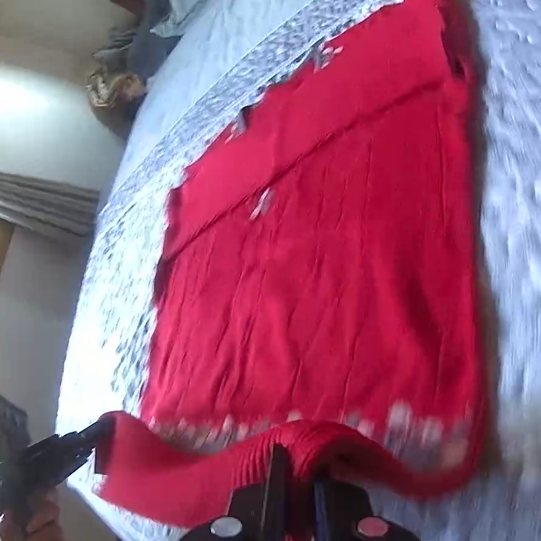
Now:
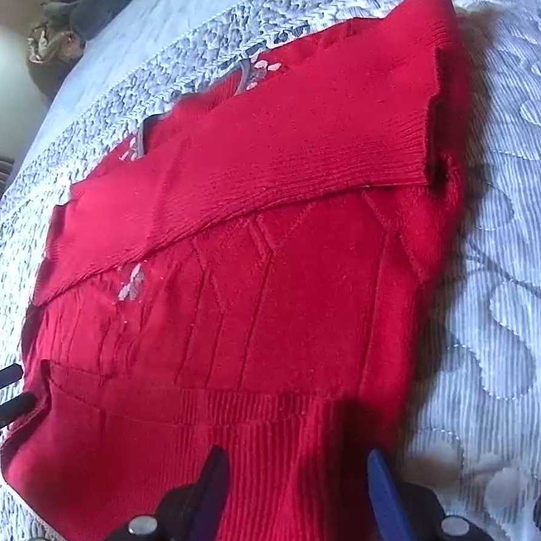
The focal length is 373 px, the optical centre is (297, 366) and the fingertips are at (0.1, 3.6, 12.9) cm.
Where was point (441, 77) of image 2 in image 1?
[445, 21]
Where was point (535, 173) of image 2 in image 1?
[510, 51]
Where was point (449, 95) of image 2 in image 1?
[452, 29]
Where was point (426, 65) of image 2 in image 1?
[435, 16]
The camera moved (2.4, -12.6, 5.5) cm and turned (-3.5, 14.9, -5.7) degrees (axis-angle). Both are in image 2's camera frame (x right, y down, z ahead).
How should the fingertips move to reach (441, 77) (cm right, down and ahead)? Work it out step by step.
Match in image 1: (445, 21)
Lens distortion: too large to triangulate
Estimated depth ≈ 12.5 cm
Right of the camera ≈ 6.7 cm
Down from the camera ≈ -13.4 cm
From the fingertips = (right, down, depth) − fingertips = (6.7, -13.4, 12.5) − (0.1, 3.6, 12.9) = (6.6, -17.0, -0.4) cm
Between the fingers? no
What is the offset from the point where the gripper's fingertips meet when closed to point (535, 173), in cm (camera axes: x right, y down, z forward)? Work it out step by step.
Match in image 1: (510, 51)
Lens distortion: too large to triangulate
Estimated depth ≈ 11.3 cm
Right of the camera ≈ 9.7 cm
Down from the camera ≈ -7.8 cm
From the fingertips = (right, down, depth) − fingertips = (9.7, -7.8, 11.3) − (0.1, 3.6, 12.9) = (9.6, -11.4, -1.6) cm
Between the fingers? no
